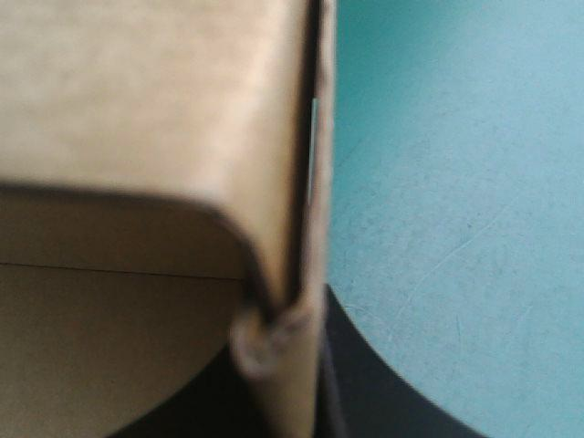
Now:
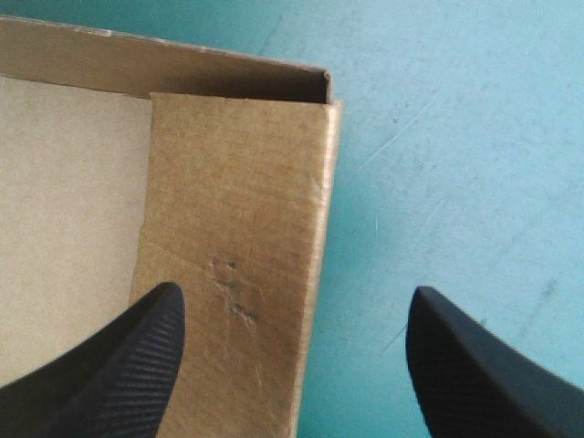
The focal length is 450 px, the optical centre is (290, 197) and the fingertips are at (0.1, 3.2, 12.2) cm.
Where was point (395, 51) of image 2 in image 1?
[463, 171]
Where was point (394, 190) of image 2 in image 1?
[475, 291]
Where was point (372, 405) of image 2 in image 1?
out of view
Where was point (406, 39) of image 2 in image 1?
[472, 163]
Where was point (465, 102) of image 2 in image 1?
[535, 216]
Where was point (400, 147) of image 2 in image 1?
[476, 249]
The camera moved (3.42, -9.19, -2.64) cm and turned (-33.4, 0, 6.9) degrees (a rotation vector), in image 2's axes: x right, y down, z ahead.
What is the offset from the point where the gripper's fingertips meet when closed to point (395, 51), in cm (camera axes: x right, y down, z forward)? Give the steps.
Same point in image 1: (463, 171)
Lens distortion: small
Without the rotation = (463, 171) rotated by (33.4, 0, -6.9) degrees = (484, -168)
Disparity in y = -168 - 51 = -219 px
Pixels from centre = -168 - 197 = -365 px
Depth = (focal length × move down - pixels from centre × move ahead) / disparity = (450 × (-9.19) - (-365) × (-2.64)) / (-219) = (-4135.5 - 963.6) / (-219) = -5099.1 / (-219) = 23.3 cm
Right of the camera = (x - centre x) × depth / focal length = (395 - 290) × 23.3 / 450 = 5.4 cm
Down from the camera = (y - centre y) × depth / focal length = (51 - 197) × 23.3 / 450 = -7.6 cm
Offset = (right, down, depth) - fingertips = (5.4, -7.6, 23.3) - (0.1, 3.2, 12.2) = (5.3, -10.8, 11.1) cm
Is that point where the fingertips would close? no
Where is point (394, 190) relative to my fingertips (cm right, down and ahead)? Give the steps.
Same point in image 1: (475, 291)
Lens distortion: small
Without the rotation = (475, 291) rotated by (33.4, 0, -6.9) degrees = (481, -6)
Disparity in y = -6 - 190 = -196 px
Pixels from centre = -6 - 197 = -203 px
Depth = (focal length × move down - pixels from centre × move ahead) / disparity = (450 × (-9.19) - (-203) × (-2.64)) / (-196) = (-4135.5 - 535.92) / (-196) = -4671.42 / (-196) = 23.8 cm
Right of the camera = (x - centre x) × depth / focal length = (394 - 290) × 23.8 / 450 = 5.5 cm
Down from the camera = (y - centre y) × depth / focal length = (190 - 197) × 23.8 / 450 = -0.4 cm
Offset = (right, down, depth) - fingertips = (5.5, -0.4, 23.8) - (0.1, 3.2, 12.2) = (5.4, -3.6, 11.6) cm
Is that point where the fingertips would close? no
